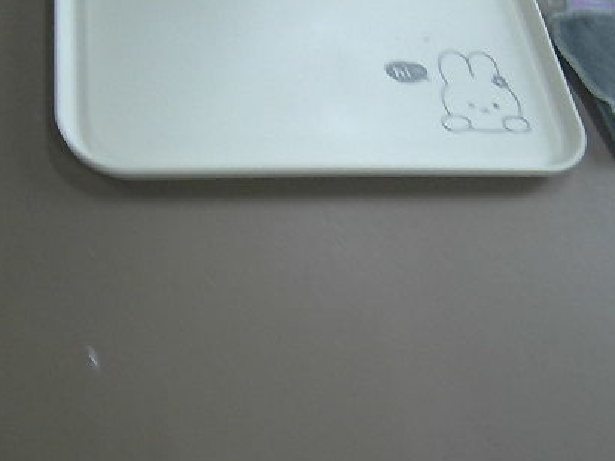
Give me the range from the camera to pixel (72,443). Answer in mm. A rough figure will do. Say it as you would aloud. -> Two hundred ninety-seven millimetres
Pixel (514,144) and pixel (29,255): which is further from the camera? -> Pixel (514,144)
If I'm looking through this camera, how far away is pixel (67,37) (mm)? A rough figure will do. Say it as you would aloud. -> Three hundred ninety-eight millimetres
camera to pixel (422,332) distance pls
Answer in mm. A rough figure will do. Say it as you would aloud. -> Three hundred fifty-five millimetres
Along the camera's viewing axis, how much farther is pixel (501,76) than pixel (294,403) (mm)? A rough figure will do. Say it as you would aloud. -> One hundred twenty-nine millimetres
